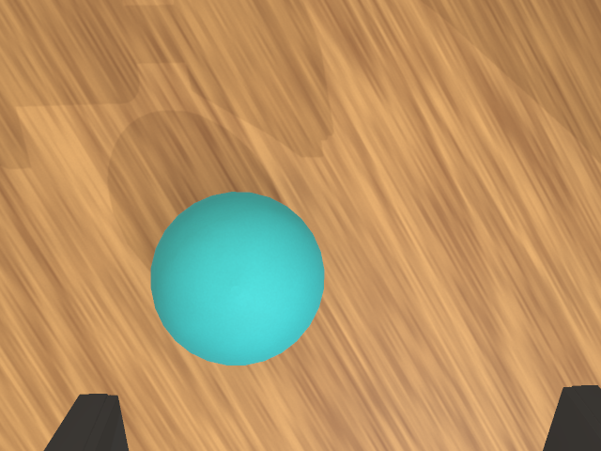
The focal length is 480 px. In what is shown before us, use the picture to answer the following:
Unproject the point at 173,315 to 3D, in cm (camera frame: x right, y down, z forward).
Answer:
(-4.3, 3.1, 16.4)

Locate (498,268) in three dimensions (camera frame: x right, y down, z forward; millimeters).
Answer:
(96, 21, 234)

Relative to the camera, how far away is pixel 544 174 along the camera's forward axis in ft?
0.770

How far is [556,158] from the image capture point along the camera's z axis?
0.235 metres

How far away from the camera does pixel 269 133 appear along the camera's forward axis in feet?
0.727

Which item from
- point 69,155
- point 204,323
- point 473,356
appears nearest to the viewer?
point 204,323

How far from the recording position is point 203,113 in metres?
0.218

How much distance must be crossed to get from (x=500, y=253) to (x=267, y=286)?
132mm

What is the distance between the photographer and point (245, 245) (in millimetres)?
159

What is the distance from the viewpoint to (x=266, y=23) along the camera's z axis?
220 millimetres

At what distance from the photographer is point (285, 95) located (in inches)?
8.72

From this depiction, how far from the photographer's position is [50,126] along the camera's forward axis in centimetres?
21.2

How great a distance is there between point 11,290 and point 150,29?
13.1cm

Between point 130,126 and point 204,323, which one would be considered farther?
point 130,126

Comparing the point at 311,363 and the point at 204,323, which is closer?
the point at 204,323

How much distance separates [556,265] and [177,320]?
183mm

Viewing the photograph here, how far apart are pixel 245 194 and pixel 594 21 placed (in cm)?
19.5
